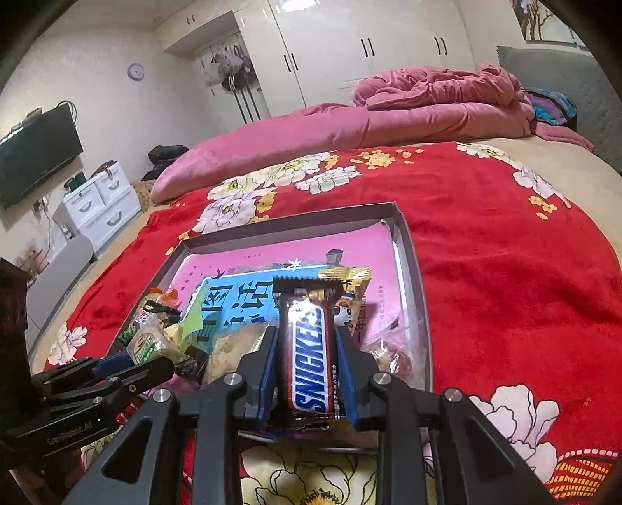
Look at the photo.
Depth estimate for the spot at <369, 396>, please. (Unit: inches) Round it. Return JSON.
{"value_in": 3}
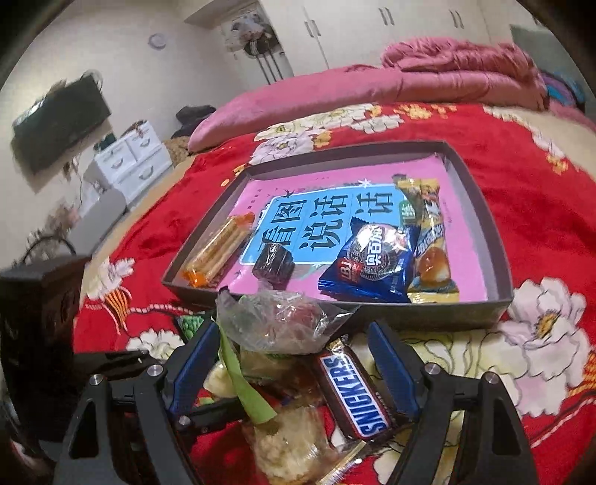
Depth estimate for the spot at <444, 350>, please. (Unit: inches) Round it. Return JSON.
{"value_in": 4}
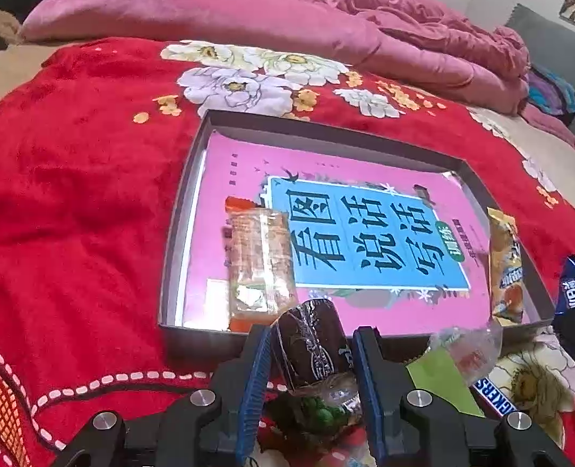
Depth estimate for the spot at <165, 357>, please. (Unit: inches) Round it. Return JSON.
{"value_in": 6}
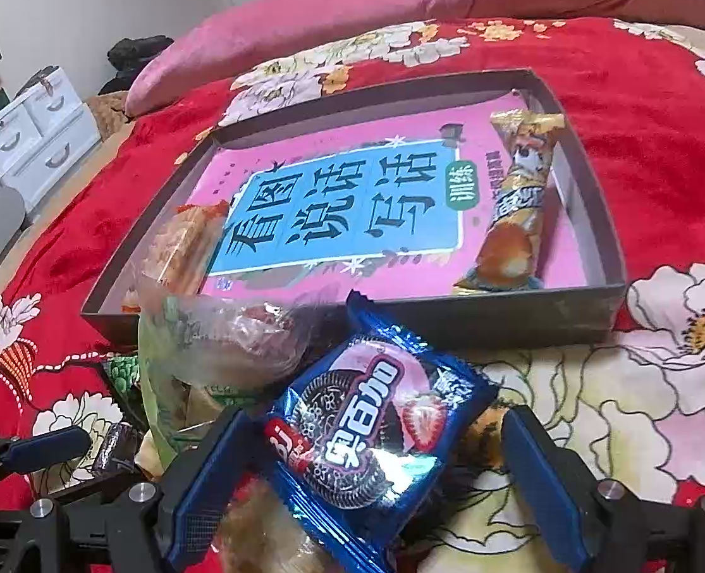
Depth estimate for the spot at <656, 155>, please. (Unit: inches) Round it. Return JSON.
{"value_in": 7}
